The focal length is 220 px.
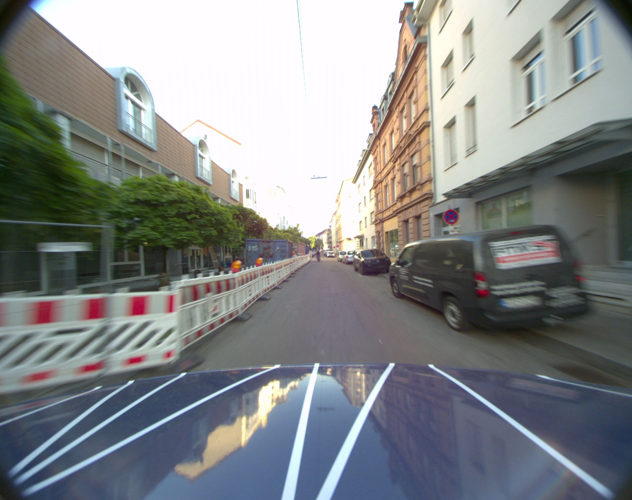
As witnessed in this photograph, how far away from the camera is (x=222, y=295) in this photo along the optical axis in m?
4.61

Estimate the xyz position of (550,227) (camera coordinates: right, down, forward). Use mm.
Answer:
(5700, -602, 5418)

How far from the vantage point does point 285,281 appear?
11.8 meters

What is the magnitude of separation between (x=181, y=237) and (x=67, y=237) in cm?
271

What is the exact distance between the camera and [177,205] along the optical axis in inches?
314

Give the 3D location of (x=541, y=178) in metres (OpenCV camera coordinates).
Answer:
(5.67, -1.87, 5.61)

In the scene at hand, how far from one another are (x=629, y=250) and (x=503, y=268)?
15.2 feet

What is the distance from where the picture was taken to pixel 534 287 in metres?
3.29

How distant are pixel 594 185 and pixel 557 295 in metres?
4.07

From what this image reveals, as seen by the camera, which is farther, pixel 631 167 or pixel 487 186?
pixel 487 186

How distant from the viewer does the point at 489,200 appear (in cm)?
728

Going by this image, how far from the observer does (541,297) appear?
335 cm

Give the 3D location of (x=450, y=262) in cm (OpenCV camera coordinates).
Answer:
(247, 19, 410)

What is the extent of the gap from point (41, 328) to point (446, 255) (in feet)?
19.0

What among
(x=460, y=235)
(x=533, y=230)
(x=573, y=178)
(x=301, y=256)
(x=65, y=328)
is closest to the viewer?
(x=65, y=328)

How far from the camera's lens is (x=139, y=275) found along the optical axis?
17.4 m

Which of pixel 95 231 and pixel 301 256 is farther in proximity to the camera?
pixel 301 256

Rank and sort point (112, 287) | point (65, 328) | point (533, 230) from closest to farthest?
point (65, 328) < point (533, 230) < point (112, 287)

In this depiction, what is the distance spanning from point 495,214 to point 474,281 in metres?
6.63

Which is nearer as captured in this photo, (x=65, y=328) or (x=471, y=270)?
(x=65, y=328)

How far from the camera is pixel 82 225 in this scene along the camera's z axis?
4.17 metres

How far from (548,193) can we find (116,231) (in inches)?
463

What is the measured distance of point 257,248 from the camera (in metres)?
13.3
